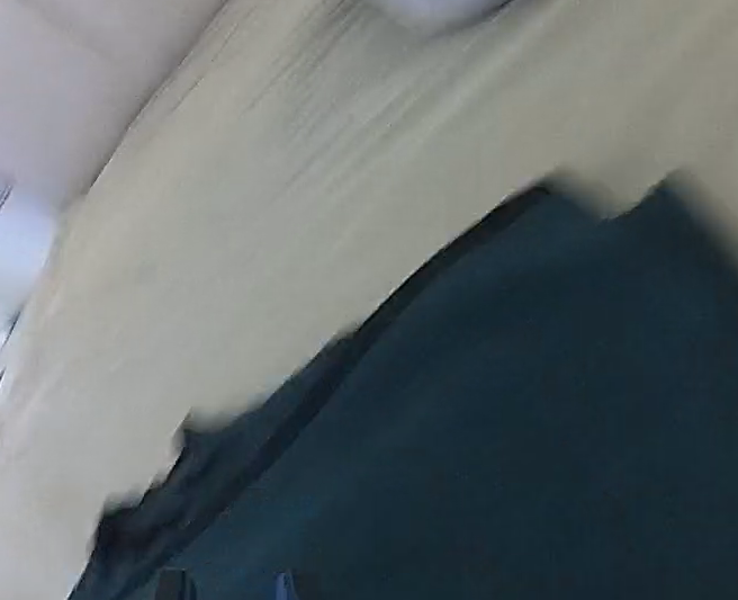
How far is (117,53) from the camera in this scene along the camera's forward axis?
4.587 ft

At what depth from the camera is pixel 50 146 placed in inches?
58.21

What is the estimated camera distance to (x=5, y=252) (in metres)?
1.764

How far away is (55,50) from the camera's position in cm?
136.8

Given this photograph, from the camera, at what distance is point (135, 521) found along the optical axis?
285 mm

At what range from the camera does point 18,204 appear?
5.583 feet

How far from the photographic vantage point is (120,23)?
1.368m
